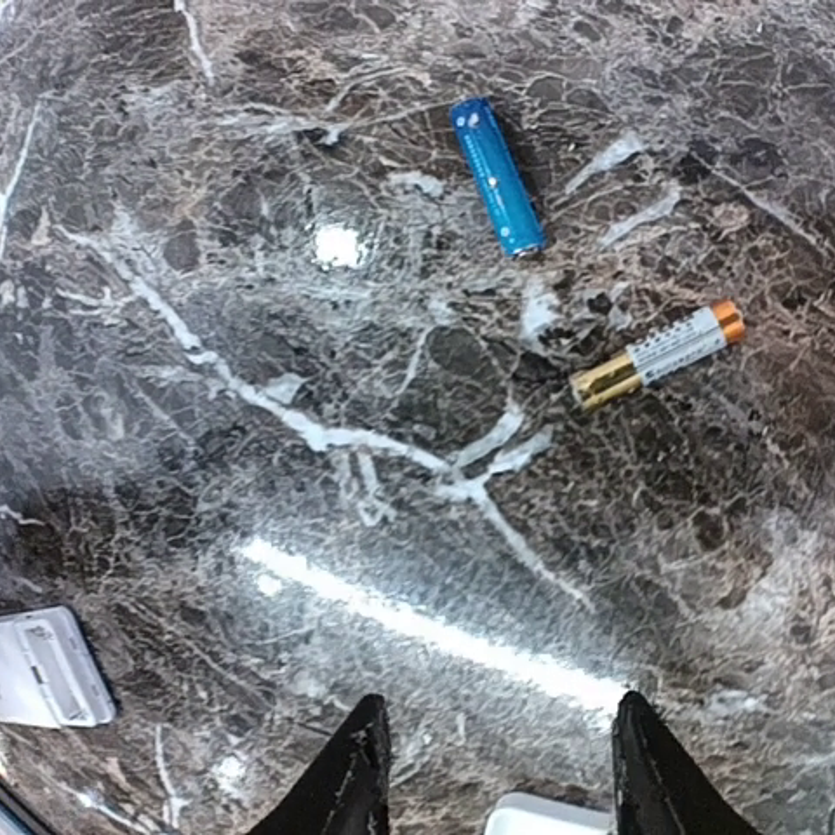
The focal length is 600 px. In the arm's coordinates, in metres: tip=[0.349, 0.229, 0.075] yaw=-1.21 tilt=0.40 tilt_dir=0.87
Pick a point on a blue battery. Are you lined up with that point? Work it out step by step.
Blue battery: pixel (512, 216)
Spot straight below the gripper: (548, 592)
Gap right in the picture ≈ -0.006 m
Gap up in the picture ≈ 0.095 m
Picture right, in the arm's axes = (cos(yaw), sin(yaw)) = (cos(-1.21), sin(-1.21)) = (0.353, -0.936)
Picture up, in the arm's axes = (-sin(yaw), cos(yaw)) = (0.936, 0.353)
Move = gap right · picture right + gap up · picture up = -0.006 · (0.353, -0.936) + 0.095 · (0.936, 0.353) = (0.087, 0.039) m
Target = tip + move = (0.349, 0.229) + (0.087, 0.039) = (0.436, 0.268) m
Length of the move = √(0.087² + 0.039²) = 0.095 m
Lined up (within 0.02 m)? 0.095 ≥ 0.02, so no
